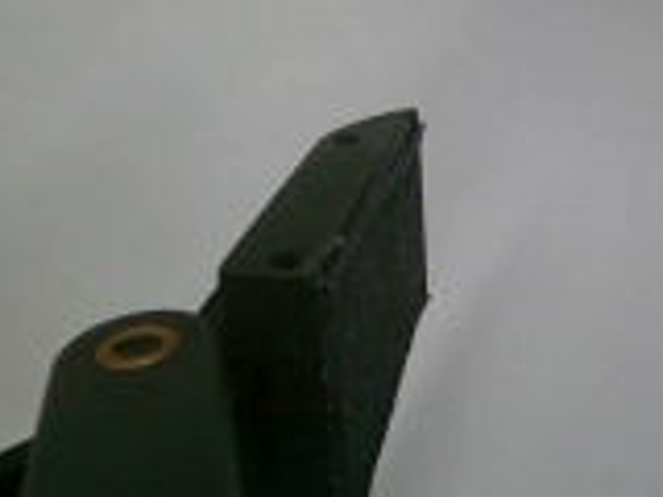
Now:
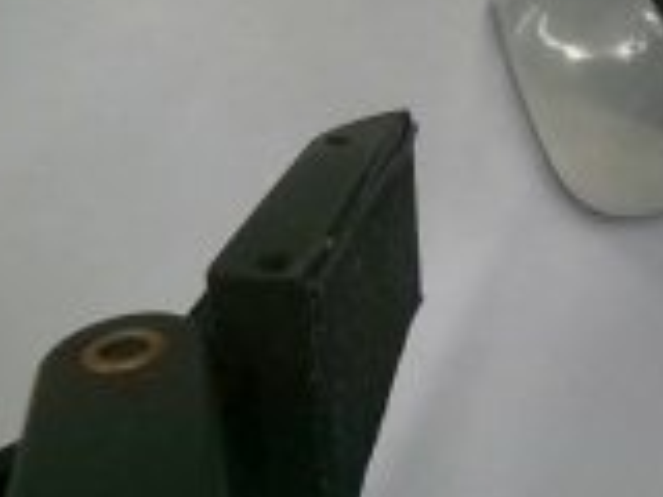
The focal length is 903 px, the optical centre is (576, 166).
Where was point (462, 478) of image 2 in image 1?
[443, 410]
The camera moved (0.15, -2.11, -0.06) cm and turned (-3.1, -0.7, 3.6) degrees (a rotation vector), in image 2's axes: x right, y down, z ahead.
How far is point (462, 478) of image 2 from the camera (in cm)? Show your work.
Match in image 1: (443, 410)
Lens distortion: small
Without the rotation = (443, 410) rotated by (3.1, 0.7, -3.6) degrees = (470, 365)
Disparity in y = 365 − 478 = -113 px
Pixels from centre = 365 − 166 = 199 px
Depth = (focal length × move down − pixels from centre × move ahead) ÷ disparity = (903 × (-2.11) − 199 × (-0.06)) ÷ (-113) = (-1905.33 − (-11.94)) ÷ (-113) = -1893.39 ÷ (-113) = 16.8 cm
